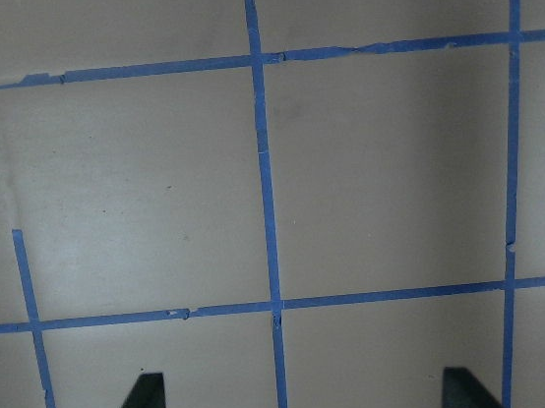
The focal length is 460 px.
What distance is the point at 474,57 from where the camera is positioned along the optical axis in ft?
1.406

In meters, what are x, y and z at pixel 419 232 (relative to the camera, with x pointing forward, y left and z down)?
(0.457, -0.146, 0.028)

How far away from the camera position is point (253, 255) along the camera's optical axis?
45.6cm

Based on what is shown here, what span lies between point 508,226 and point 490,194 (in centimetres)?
3.9

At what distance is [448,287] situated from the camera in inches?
18.40

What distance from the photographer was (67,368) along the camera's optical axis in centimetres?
47.2

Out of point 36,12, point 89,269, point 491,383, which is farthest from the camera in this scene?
point 491,383

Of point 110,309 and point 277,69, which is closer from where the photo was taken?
point 277,69

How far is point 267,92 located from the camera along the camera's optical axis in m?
0.429

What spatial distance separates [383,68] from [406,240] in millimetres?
168

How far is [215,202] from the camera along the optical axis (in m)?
0.445

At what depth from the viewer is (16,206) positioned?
0.440 m

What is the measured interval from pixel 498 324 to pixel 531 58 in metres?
0.266

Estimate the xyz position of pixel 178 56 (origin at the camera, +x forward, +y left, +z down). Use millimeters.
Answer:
(421, 86, -135)

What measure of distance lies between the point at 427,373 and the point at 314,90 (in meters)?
0.317

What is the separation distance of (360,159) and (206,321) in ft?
0.740

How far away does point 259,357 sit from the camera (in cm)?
47.6

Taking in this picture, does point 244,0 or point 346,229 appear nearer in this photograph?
point 244,0

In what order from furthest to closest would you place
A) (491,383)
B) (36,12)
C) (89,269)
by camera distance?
1. (491,383)
2. (89,269)
3. (36,12)

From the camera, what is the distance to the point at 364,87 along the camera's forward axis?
16.95 inches

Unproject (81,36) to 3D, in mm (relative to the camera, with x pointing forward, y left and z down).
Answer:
(415, 173, -151)

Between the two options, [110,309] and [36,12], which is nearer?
[36,12]

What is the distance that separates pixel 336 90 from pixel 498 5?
16.3 centimetres
